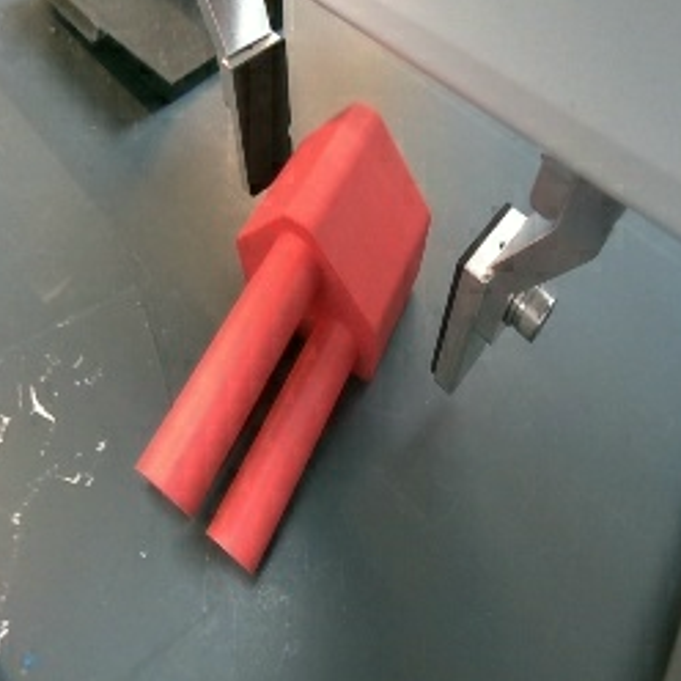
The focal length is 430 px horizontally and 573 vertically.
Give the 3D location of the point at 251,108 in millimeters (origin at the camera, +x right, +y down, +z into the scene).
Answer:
(-30, -59, 144)

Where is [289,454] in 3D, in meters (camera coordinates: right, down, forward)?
(-0.015, 0.024, 0.122)

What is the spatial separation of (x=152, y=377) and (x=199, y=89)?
12.7 centimetres

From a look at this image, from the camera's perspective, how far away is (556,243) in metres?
0.09

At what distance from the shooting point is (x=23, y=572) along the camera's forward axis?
119 mm

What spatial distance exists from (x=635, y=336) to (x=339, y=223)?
0.412ft

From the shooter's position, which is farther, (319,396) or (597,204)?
(319,396)

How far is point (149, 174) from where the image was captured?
0.19 metres

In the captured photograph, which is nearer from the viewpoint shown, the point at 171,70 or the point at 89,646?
the point at 89,646

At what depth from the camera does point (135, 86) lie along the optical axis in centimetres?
21.5

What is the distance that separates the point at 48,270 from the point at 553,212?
0.18m

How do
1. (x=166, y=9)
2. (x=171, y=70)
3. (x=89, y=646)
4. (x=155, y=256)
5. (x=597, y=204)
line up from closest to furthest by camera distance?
(x=597, y=204) → (x=89, y=646) → (x=155, y=256) → (x=171, y=70) → (x=166, y=9)

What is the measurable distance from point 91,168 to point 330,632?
17.6cm

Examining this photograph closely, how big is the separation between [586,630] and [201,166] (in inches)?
7.61

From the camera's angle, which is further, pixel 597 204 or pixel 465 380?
pixel 465 380

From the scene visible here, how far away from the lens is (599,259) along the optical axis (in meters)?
0.18

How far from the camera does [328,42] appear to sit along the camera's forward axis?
240mm

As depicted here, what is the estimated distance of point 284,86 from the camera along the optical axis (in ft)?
0.48

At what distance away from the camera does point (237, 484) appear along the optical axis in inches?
4.66

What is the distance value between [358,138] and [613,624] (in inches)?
5.05

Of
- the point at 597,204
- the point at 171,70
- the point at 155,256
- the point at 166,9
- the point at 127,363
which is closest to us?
the point at 597,204

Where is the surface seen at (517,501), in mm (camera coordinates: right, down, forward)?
(56, 38, 137)

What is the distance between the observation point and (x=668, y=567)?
131 millimetres
